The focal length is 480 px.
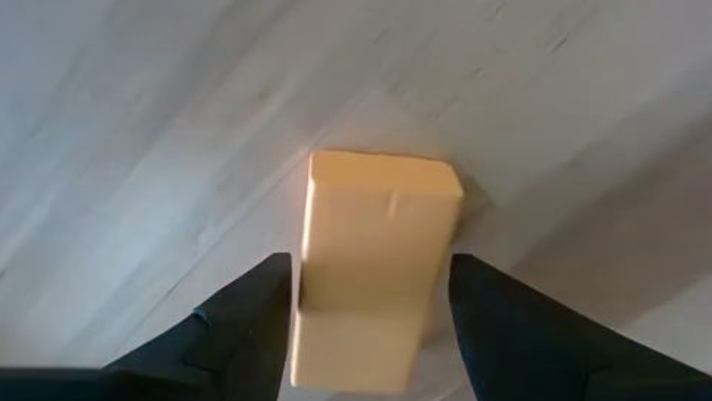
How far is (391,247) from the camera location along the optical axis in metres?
0.097

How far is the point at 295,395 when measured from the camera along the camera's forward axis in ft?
0.467

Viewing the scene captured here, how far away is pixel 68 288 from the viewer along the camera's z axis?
0.116 metres

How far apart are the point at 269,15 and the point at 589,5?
0.058m

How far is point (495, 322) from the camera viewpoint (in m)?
0.084

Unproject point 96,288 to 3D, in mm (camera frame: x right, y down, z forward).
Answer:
(-65, 22, 116)

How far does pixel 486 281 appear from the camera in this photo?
9.1 cm

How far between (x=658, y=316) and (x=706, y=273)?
16mm

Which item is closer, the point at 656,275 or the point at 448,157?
the point at 448,157

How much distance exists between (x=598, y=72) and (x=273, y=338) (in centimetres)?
8.0

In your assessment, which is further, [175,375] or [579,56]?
[579,56]

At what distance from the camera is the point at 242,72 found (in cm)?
9.0

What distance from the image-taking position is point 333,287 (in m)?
0.101

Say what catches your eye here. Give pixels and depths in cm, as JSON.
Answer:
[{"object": "pale orange-yellow bar block", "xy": [373, 257], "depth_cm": 9.8}]

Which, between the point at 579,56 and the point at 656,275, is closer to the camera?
the point at 579,56

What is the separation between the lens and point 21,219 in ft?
0.343

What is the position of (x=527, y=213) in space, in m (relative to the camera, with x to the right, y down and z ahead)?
(0.039, 0.003, 0.112)

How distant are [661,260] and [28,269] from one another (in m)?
0.156
